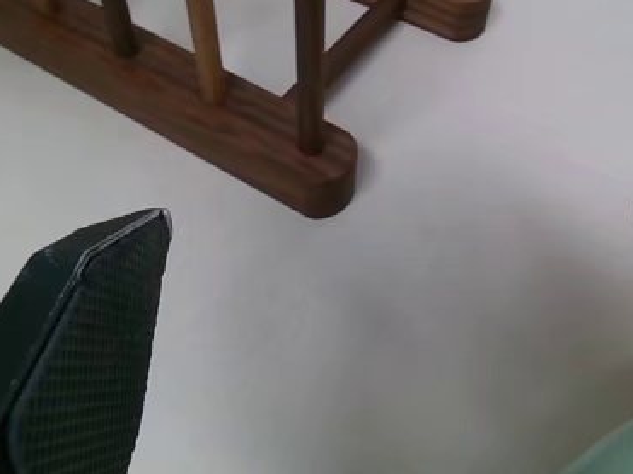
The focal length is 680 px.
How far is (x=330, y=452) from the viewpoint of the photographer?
167mm

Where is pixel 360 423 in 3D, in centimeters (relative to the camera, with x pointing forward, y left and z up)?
(17.1, -1.1, -4.6)

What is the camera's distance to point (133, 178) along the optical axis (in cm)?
21.8

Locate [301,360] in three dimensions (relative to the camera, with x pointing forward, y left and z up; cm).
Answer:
(18.1, 0.4, -3.2)

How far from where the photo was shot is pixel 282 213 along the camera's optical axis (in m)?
0.210

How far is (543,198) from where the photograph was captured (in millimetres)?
210

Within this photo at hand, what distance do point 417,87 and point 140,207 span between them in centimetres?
10.6

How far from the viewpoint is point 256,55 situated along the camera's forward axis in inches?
9.87

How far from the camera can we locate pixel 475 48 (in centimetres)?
25.3

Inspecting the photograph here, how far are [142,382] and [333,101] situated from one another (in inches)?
6.46

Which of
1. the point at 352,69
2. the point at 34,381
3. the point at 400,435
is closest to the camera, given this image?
the point at 34,381

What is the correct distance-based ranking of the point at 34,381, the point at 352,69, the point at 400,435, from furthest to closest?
the point at 352,69 > the point at 400,435 > the point at 34,381

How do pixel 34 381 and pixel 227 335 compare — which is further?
pixel 227 335

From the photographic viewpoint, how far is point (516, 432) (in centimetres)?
16.9

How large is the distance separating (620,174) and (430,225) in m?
0.066

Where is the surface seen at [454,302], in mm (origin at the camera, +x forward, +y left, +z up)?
(190, -39, -18)

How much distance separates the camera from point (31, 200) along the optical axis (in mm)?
212

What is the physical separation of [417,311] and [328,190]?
44 mm

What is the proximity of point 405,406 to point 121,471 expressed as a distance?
0.338 feet

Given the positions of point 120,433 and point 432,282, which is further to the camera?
point 432,282

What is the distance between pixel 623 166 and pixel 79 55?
187 mm

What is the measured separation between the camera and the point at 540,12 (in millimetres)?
265

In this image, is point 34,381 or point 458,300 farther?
point 458,300
